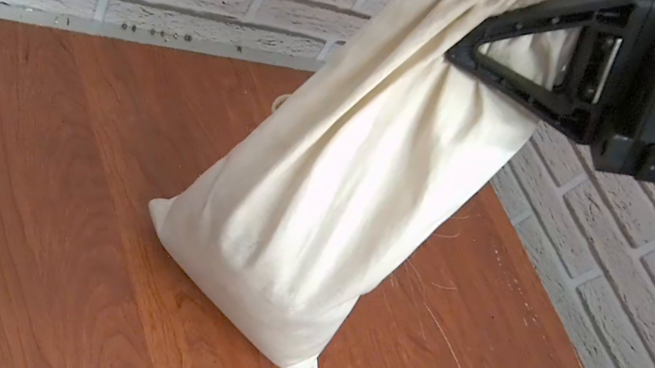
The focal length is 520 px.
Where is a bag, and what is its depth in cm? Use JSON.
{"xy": [295, 224], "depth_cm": 30.6}
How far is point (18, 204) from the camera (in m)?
0.403
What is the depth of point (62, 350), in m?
0.371
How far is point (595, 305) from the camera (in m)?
0.718
